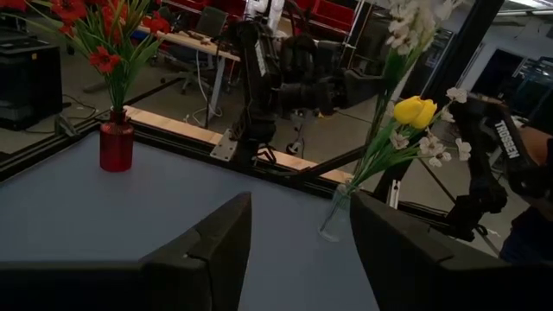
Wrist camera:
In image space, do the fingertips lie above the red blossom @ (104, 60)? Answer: No.
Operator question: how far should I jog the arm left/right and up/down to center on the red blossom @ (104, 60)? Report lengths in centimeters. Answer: 24.2 cm left, 5.1 cm up.
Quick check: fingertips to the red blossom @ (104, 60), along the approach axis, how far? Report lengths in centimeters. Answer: 29.5 cm.
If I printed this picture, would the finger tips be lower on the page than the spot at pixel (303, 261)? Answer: No.
